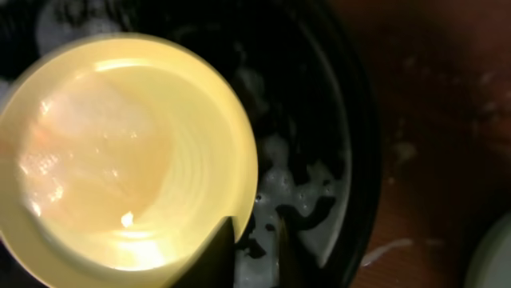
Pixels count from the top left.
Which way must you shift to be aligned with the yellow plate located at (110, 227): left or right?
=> Left.
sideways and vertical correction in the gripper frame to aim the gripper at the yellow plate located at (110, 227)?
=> 0.107 metres to the left and 0.067 metres down.
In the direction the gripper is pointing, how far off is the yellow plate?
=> 0.077 metres.
